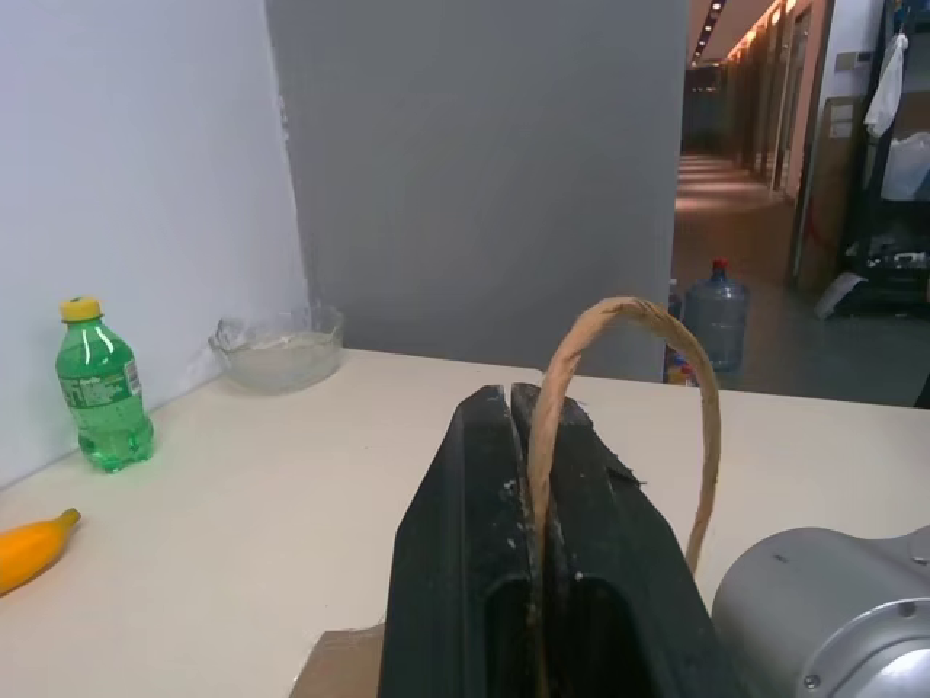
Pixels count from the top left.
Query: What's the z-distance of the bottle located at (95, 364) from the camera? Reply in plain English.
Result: Maybe 49.2 cm.
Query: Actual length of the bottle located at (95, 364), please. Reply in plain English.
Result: Estimated 16.3 cm.
